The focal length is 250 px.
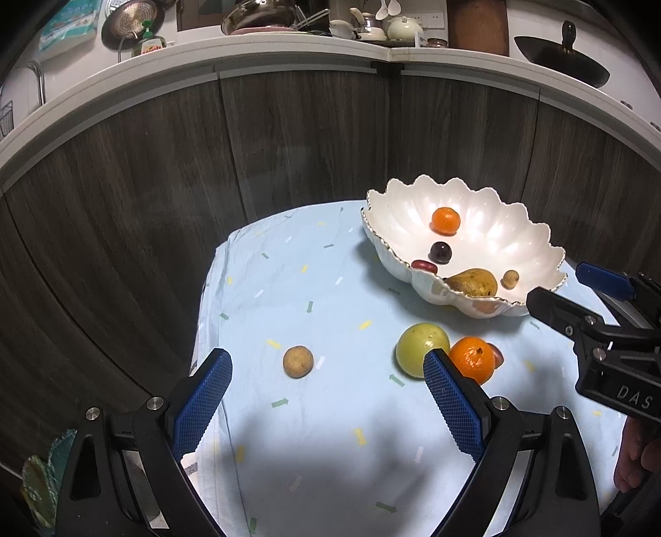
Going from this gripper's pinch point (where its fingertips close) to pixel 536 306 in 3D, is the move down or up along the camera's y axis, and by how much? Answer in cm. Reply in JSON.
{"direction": "up", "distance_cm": 2.0}

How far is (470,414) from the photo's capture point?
0.209 feet

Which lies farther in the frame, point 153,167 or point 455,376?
point 153,167

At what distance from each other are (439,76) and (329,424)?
0.67 m

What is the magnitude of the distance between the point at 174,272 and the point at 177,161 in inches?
7.76

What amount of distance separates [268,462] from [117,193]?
39.3 centimetres

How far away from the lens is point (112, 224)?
0.28 m

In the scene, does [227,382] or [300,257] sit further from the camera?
[300,257]

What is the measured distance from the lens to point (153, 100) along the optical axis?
0.23m

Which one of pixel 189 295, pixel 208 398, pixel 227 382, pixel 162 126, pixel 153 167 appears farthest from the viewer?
pixel 189 295

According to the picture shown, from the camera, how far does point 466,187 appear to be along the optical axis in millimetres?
363

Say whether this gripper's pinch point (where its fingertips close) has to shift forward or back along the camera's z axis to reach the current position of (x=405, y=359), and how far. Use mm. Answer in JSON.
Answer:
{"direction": "forward", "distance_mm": 61}

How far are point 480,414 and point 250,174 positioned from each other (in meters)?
0.46

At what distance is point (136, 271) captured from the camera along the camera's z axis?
342 mm

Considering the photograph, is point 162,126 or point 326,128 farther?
point 326,128

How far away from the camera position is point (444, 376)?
0.285 ft

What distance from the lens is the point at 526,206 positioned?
0.41 m

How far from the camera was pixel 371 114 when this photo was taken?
0.53 m

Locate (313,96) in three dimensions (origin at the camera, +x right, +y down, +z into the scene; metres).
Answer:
(-0.027, -0.364, 0.406)

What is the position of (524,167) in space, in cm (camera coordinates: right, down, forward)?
(41.4, -23.9, 37.6)

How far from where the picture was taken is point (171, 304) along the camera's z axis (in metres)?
0.42

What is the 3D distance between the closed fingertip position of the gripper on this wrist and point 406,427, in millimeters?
112

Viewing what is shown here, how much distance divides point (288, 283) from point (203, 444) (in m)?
0.20

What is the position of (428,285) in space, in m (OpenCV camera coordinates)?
(0.088, 0.004, 0.211)

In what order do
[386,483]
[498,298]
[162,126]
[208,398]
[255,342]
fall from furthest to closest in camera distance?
1. [162,126]
2. [255,342]
3. [498,298]
4. [386,483]
5. [208,398]

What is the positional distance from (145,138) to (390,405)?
17.63 inches

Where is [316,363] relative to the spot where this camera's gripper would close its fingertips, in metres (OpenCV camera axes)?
(-0.010, 0.041, 0.091)
